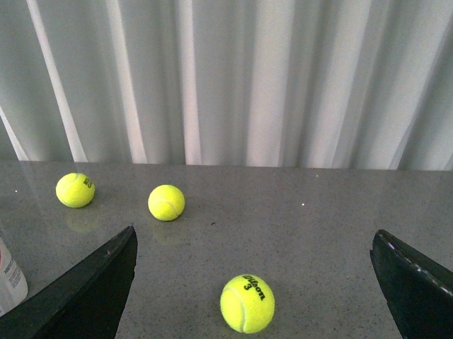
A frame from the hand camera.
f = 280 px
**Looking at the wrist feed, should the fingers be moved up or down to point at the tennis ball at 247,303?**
down

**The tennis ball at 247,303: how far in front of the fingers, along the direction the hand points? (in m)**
0.13 meters

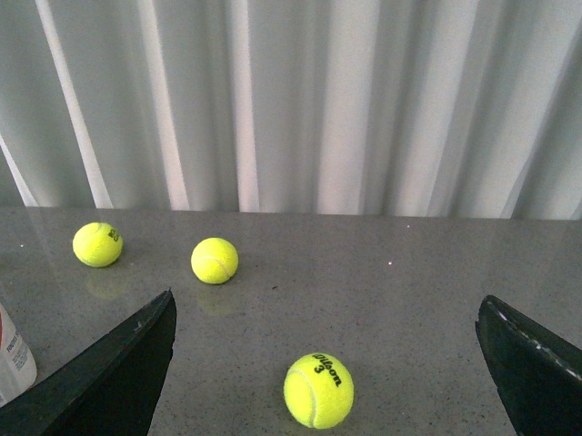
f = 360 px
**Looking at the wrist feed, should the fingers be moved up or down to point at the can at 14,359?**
down

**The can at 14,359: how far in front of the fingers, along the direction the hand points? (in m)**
0.16 meters

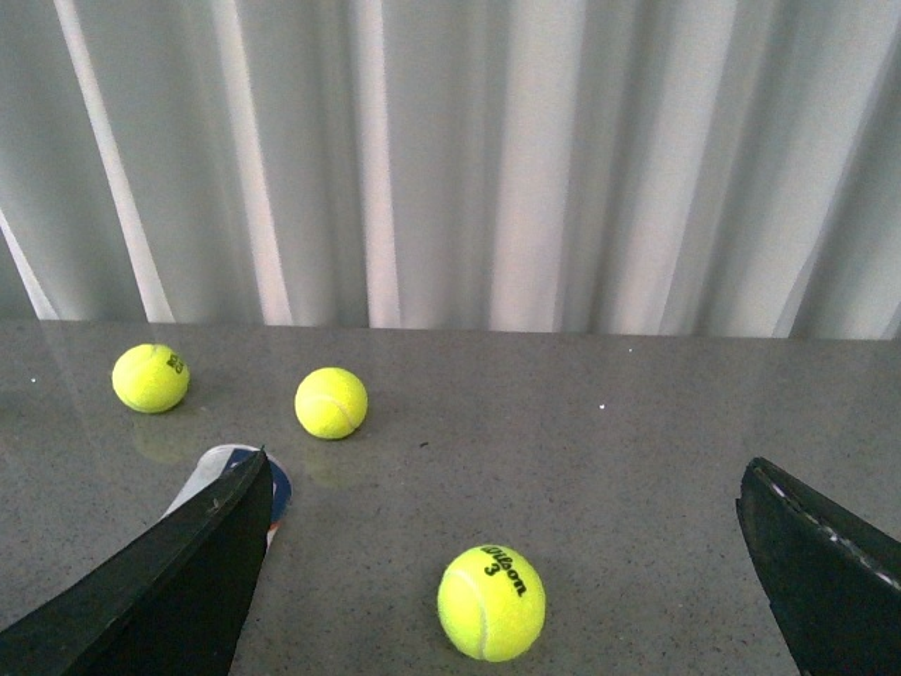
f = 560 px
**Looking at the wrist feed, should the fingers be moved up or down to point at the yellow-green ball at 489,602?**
down

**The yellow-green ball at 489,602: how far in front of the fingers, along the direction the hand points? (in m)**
0.13 meters

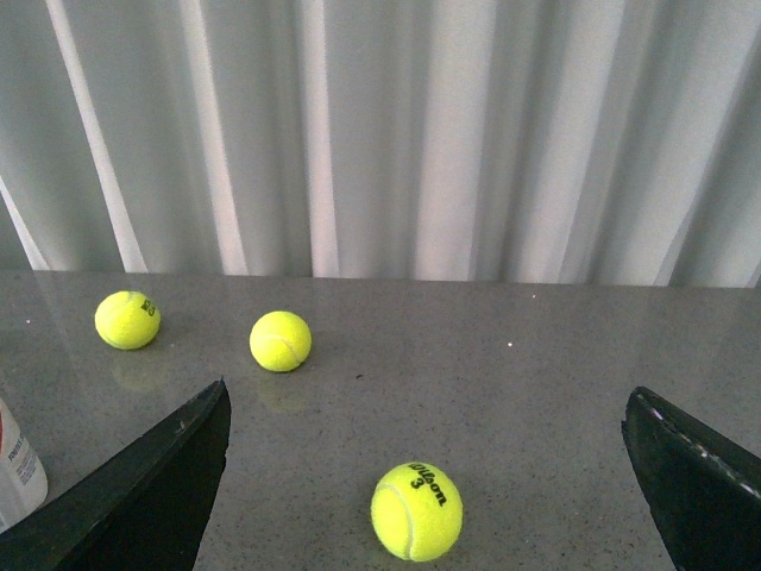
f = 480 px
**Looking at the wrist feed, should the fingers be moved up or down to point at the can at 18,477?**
down

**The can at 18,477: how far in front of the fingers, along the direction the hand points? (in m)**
0.16 meters

